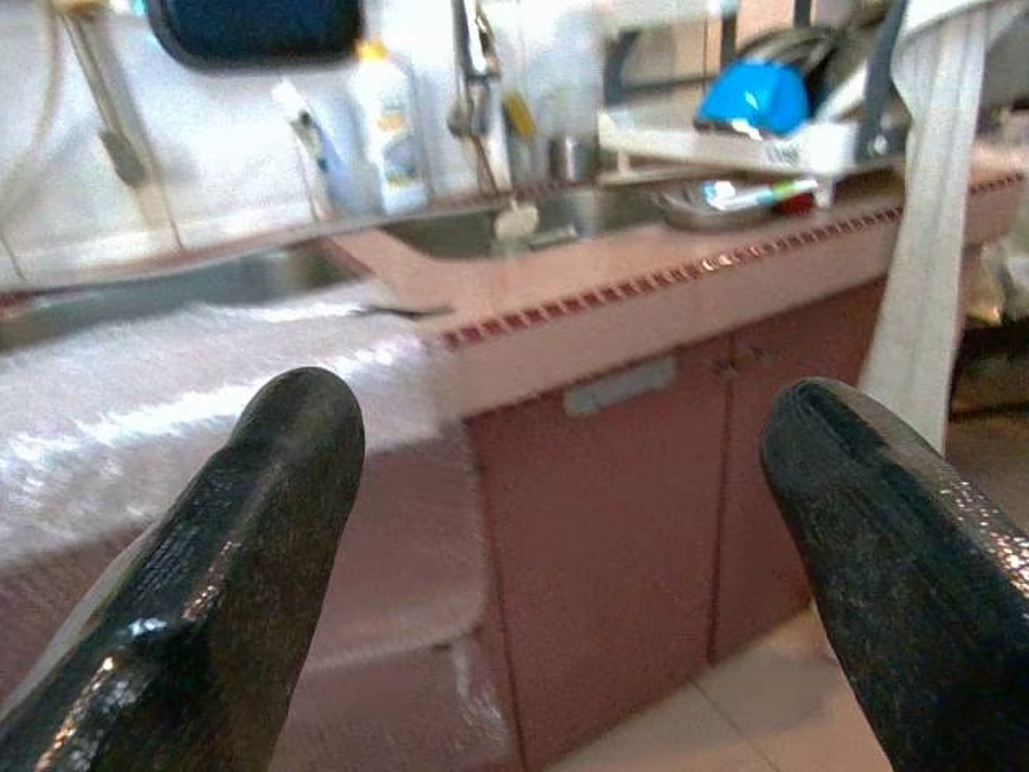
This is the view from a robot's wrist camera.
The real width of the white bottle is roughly 77 millimeters.
